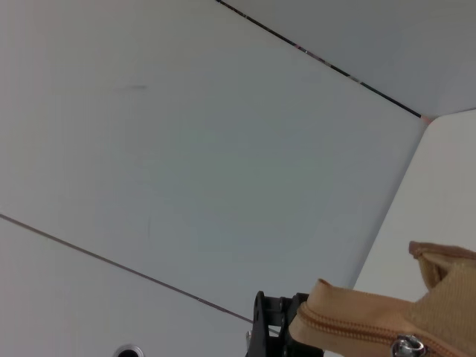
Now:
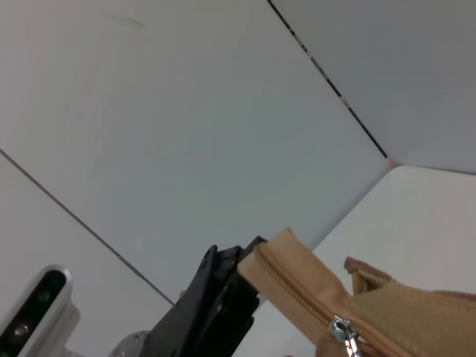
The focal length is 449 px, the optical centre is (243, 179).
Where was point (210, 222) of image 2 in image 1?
[271, 240]
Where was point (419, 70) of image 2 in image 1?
[412, 25]
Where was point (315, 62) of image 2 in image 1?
[313, 55]
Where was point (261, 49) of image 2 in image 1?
[258, 64]
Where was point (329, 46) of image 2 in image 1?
[320, 36]
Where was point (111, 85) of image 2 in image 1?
[137, 150]
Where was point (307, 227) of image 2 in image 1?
[366, 212]
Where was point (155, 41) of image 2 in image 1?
[160, 96]
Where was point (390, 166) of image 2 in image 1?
[426, 123]
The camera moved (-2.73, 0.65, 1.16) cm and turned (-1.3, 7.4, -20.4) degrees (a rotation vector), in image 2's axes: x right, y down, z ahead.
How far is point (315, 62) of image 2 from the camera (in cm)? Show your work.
In image 1: (313, 55)
Lens distortion: small
Corrected for the turn = (313, 55) rotated by (1.3, -7.4, 20.4) degrees = (296, 68)
Shift in x = 296 - 315 = -19 px
Pixels from centre = 296 - 243 = 53 px
Depth = (focal length * move right - pixels from centre * move ahead) / shift = (449 * (-2.73) - 53 * 1.16) / (-19) = (-1225.77 - 61.48) / (-19) = -1287.25 / (-19) = 67.8 cm
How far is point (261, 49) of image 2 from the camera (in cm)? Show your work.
In image 1: (258, 64)
Lens distortion: small
Corrected for the turn = (258, 64) rotated by (1.3, -7.4, 20.4) degrees = (242, 56)
Shift in x = 242 - 261 = -19 px
Pixels from centre = 242 - 243 = -1 px
Depth = (focal length * move right - pixels from centre * move ahead) / shift = (449 * (-2.73) - (-1) * 1.16) / (-19) = (-1225.77 - (-1.16)) / (-19) = -1224.61 / (-19) = 64.5 cm
